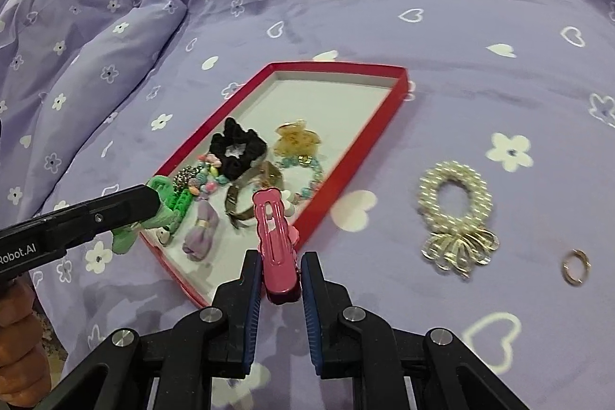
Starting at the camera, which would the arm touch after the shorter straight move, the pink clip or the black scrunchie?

The pink clip

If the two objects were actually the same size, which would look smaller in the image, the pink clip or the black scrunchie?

The black scrunchie

